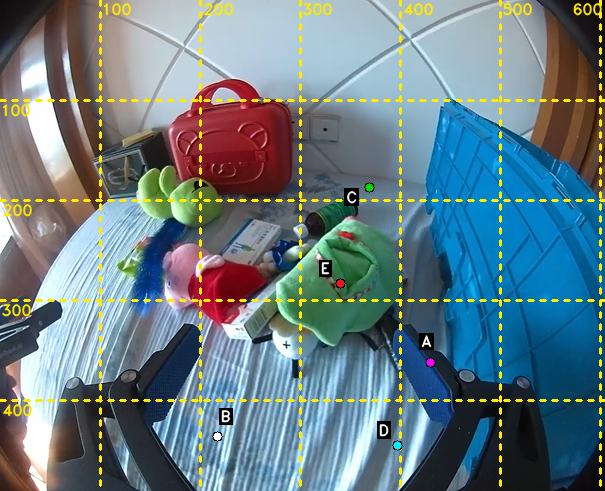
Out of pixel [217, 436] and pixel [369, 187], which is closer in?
pixel [217, 436]
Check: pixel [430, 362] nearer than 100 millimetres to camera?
yep
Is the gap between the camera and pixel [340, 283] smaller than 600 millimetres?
yep
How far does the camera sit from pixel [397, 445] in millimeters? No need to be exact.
206 millimetres
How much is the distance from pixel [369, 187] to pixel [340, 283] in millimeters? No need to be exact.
406 millimetres
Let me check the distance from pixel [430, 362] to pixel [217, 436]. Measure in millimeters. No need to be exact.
292 millimetres
